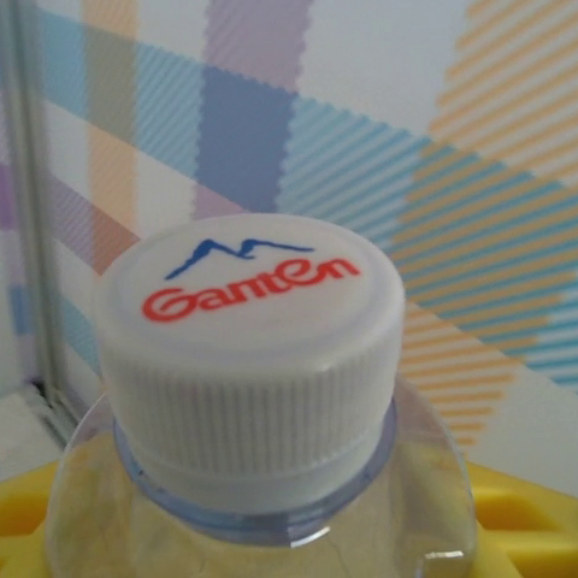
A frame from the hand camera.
1. What's the z-distance of the white cap from the camera?
A. 13 millimetres
B. 64 millimetres
C. 37 millimetres
D. 22 millimetres
B
2. Not the length, the width: how wide is the white cap?
A. 94 millimetres
B. 43 millimetres
B
3. Please determine how far apart the white cap at pixel 249,328 and the blue-labelled bottle at pixel 258,444 are. I need it in mm.
15 millimetres
